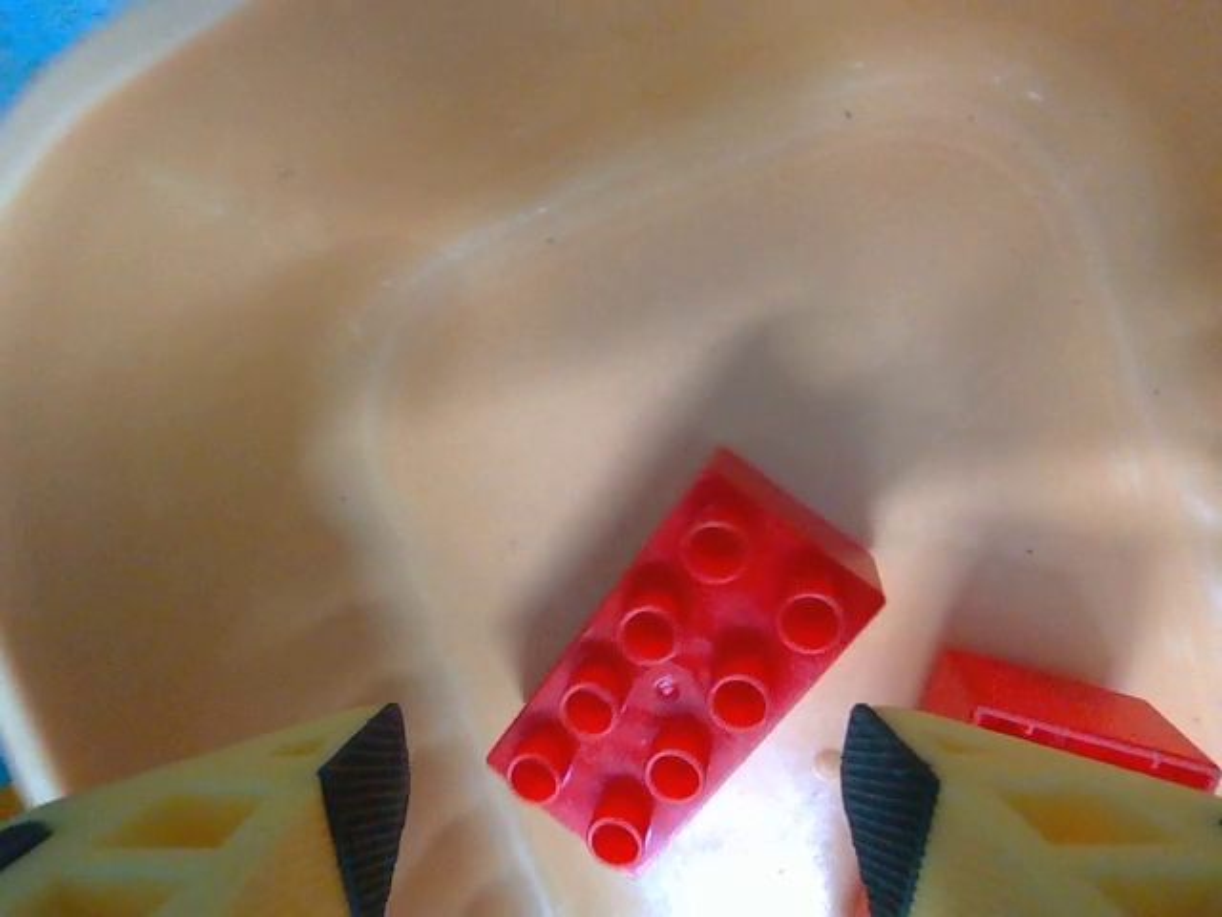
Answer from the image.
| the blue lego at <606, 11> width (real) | no blue lego visible |
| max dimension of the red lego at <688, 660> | 2.6 inches |
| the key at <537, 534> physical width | key not found |
